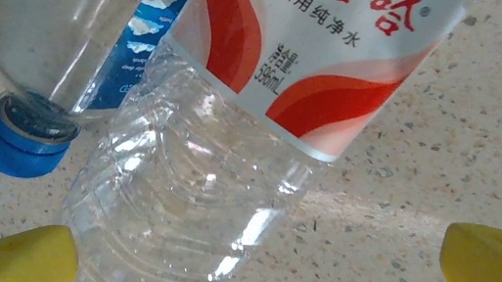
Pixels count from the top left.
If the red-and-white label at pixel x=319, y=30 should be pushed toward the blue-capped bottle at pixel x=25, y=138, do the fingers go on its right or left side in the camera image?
Right
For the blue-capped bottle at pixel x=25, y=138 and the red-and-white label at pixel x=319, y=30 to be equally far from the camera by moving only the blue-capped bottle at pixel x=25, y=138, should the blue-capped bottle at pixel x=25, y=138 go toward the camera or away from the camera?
Toward the camera
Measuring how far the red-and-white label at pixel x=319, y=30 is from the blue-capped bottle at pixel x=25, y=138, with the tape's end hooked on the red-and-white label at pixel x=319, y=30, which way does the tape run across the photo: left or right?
Left
